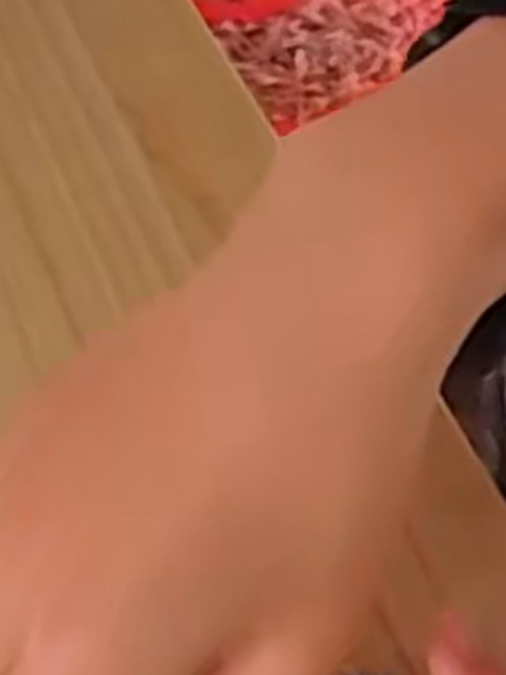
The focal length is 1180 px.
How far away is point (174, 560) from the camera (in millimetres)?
209

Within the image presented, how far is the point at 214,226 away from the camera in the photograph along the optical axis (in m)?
0.350

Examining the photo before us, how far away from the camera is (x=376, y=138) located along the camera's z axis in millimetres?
225

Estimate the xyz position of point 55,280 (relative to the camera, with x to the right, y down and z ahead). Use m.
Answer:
(-0.057, -0.016, 0.337)

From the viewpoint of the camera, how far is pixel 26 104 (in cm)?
37.1

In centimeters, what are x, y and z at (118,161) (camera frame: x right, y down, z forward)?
(-4.2, -5.5, 36.3)

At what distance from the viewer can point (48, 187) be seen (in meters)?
0.354

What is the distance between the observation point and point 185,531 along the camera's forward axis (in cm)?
20.9

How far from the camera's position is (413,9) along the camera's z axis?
0.915 meters

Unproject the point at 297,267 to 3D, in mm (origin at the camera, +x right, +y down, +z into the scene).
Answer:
(8, -13, 213)

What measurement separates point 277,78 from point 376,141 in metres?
0.669

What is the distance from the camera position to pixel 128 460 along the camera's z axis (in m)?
0.216

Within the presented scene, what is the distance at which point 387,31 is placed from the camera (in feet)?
2.914

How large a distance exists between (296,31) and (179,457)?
722 mm
